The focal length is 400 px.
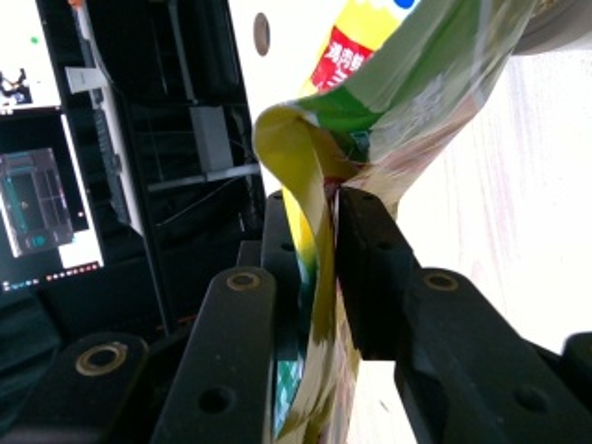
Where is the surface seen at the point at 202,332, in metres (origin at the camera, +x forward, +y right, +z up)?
(0.062, -0.014, -0.017)

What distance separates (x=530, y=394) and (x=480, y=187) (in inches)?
9.76

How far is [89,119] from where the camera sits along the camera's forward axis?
1755mm

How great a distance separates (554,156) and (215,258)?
1.726 m

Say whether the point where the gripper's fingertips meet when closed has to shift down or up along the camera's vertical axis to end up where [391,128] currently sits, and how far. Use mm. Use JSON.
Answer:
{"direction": "up", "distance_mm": 24}

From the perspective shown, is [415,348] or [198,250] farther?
[198,250]

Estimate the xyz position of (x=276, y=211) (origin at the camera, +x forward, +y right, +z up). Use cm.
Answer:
(10.1, -0.5, 0.3)

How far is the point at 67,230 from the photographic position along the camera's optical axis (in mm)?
1558

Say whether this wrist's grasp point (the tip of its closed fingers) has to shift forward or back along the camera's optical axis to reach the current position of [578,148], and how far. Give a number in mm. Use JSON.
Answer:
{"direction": "forward", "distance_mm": 103}

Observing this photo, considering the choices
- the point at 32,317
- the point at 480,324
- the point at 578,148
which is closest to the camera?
the point at 480,324

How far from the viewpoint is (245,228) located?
2.196 metres

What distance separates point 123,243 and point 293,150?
1947mm

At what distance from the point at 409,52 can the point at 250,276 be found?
0.053 meters

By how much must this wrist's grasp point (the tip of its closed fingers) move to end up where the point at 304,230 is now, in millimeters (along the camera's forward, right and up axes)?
(-31, -8, 0)

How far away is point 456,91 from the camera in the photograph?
3.78 inches

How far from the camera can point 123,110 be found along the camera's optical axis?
3.944ft

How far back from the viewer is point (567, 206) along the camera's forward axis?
226mm

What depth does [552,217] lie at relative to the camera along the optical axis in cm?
23.5

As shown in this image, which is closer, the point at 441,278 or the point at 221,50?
the point at 441,278

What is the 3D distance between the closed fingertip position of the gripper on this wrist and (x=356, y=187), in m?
0.015

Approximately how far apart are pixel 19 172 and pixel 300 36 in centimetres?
147.6

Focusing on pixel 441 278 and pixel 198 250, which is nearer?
pixel 441 278

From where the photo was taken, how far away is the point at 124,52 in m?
1.106

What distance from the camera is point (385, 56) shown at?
75 millimetres

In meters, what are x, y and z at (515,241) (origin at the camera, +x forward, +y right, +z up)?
(0.260, 0.142, -0.013)

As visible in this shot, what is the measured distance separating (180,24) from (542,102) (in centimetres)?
132.0

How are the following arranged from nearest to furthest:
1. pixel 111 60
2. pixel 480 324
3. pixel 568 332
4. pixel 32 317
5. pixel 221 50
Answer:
pixel 480 324 → pixel 568 332 → pixel 111 60 → pixel 221 50 → pixel 32 317
